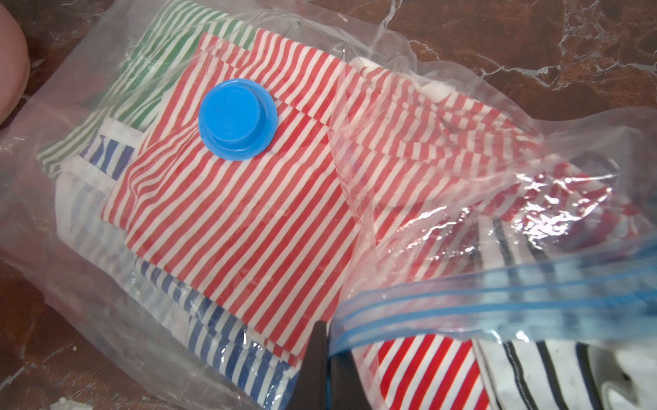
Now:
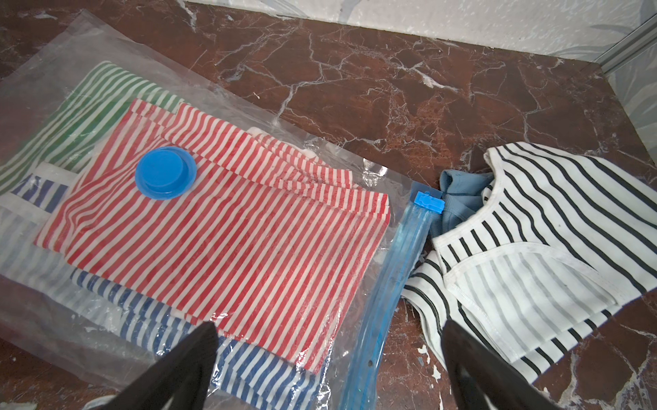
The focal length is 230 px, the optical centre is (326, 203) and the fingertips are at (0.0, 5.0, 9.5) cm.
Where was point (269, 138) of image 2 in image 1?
[380, 72]
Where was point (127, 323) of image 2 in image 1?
[195, 334]
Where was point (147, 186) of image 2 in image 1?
[215, 140]
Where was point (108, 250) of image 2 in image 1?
[172, 233]
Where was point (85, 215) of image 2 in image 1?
[147, 185]
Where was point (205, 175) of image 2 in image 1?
[291, 130]
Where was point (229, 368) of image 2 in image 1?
out of view
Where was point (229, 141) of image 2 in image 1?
[324, 80]
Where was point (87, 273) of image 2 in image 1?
[148, 261]
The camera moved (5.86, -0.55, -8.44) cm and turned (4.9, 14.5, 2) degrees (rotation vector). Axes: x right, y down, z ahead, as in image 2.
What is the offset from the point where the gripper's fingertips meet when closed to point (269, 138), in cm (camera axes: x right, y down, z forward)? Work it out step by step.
In image 1: (380, 72)
Lens distortion: small
Without the rotation = (380, 72) rotated by (-4.9, -14.5, -2) degrees = (316, 99)
Disparity in x = 316 - 269 = 47 px
Pixels from centre = 316 - 326 = -10 px
Depth = (focal length * move right - pixels from centre * move ahead) / disparity = (230 * 5.86 - (-10) * (-8.44)) / 47 = (1347.8 - 84.4) / 47 = 1263.4 / 47 = 26.9 cm
Right of the camera ≈ -6.7 cm
Down from the camera ≈ -7.1 cm
Offset = (right, down, depth) - fingertips = (-6.7, -7.1, 26.9) - (0.0, 5.0, 9.5) = (-6.7, -12.1, 17.4) cm
If I closed now, would that point be between the fingertips? no
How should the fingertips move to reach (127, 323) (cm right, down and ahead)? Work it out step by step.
In image 1: (195, 334)
Lens distortion: small
Without the rotation = (195, 334) rotated by (-4.9, -14.5, -2) degrees = (97, 402)
Disparity in y = 402 - 323 = 79 px
Pixels from centre = 402 - 203 = 199 px
Depth = (focal length * move down - pixels from centre * move ahead) / disparity = (230 * (-0.55) - 199 * (-8.44)) / 79 = (-126.5 - (-1679.56)) / 79 = 1553.06 / 79 = 19.7 cm
Right of the camera ≈ -17.2 cm
Down from the camera ≈ 9.6 cm
Offset = (right, down, depth) - fingertips = (-17.2, 9.6, 19.7) - (0.0, 5.0, 9.5) = (-17.2, 4.6, 10.2) cm
If I closed now, would that point be between the fingertips? no
